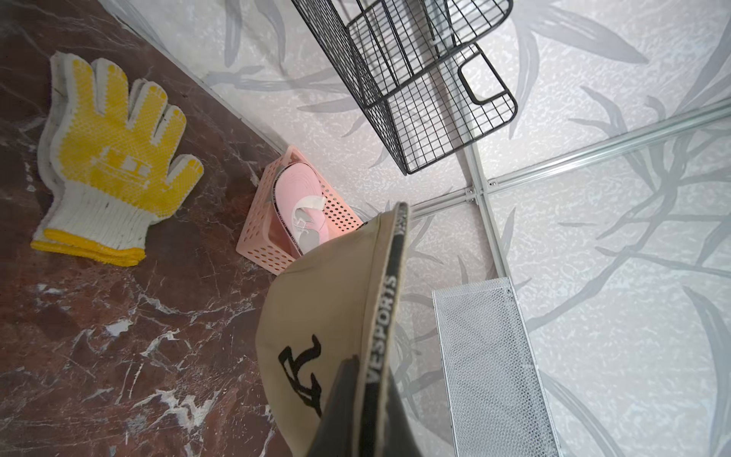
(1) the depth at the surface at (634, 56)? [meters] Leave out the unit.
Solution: 0.482
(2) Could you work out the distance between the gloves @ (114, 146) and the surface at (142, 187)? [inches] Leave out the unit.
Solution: 2.0
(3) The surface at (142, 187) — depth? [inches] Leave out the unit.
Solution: 12.2
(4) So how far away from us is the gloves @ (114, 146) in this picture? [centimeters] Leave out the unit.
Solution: 29.8
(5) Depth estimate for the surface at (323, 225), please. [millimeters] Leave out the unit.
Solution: 608
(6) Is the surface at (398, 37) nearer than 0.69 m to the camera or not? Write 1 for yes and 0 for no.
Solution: 1
